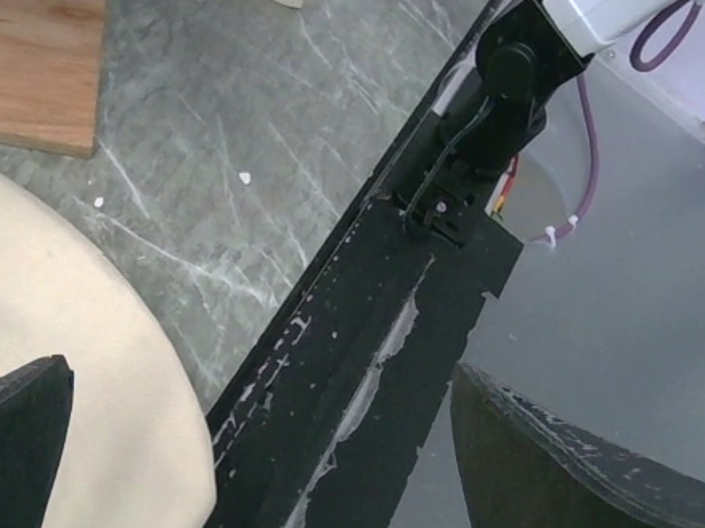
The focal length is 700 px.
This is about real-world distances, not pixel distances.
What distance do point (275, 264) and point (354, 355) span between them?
0.081m

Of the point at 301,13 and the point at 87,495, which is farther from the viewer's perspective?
the point at 301,13

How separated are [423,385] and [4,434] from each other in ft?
1.252

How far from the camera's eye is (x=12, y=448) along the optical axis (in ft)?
0.362

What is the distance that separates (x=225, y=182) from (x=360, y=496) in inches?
9.03

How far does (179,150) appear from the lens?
0.478m

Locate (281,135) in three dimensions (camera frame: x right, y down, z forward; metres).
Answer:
(-0.054, -0.097, 0.526)

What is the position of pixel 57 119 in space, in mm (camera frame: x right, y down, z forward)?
(-189, -93, 431)

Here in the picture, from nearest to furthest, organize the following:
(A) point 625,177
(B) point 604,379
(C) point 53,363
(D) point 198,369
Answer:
(C) point 53,363
(D) point 198,369
(B) point 604,379
(A) point 625,177

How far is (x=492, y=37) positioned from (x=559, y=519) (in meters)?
0.460

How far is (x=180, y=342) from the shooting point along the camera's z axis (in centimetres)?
41.1

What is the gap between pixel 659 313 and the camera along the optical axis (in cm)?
61.6

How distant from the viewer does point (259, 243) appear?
471 mm

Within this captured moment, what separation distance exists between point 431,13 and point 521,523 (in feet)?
2.121

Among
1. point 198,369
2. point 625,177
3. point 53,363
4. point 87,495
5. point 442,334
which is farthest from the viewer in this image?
point 625,177

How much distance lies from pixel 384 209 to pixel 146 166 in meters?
0.180

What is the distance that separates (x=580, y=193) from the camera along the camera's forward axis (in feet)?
2.122

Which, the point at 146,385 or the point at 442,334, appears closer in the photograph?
the point at 146,385

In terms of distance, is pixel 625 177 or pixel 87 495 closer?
pixel 87 495

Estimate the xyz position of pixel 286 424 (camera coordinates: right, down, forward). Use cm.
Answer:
(-4.0, 9.8, 41.6)

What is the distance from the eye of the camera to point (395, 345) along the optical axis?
47.6cm

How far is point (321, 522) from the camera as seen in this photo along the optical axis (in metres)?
0.393

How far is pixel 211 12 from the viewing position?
55.7 cm
